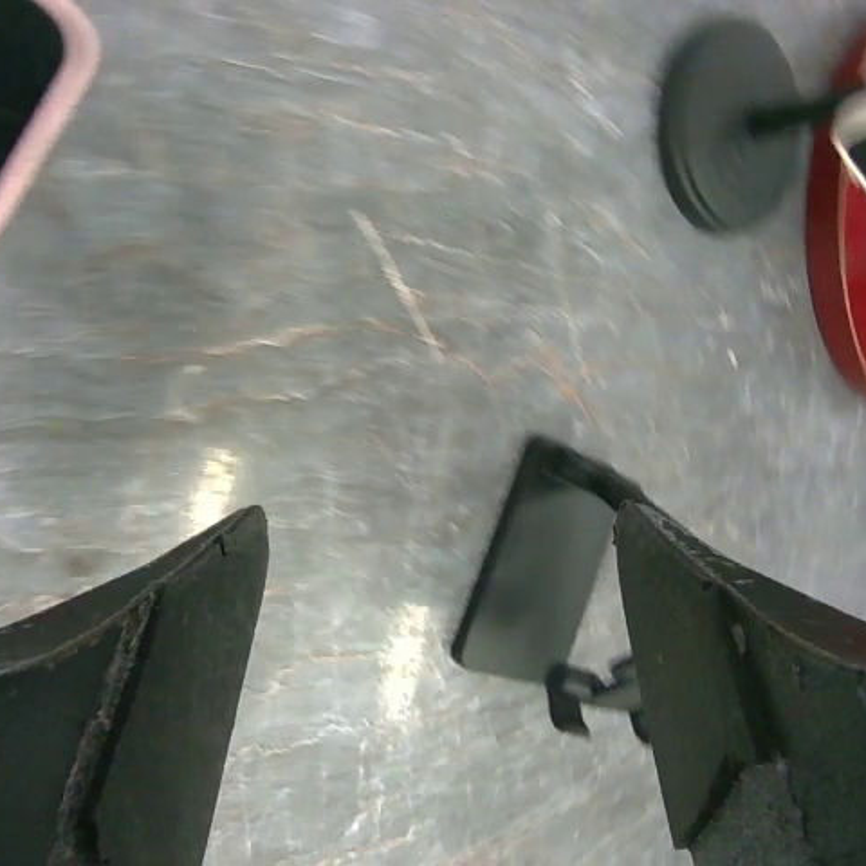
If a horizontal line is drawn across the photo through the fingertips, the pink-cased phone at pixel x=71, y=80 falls above it.
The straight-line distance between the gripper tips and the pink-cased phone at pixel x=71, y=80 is 172 mm.
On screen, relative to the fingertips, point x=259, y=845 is lower.
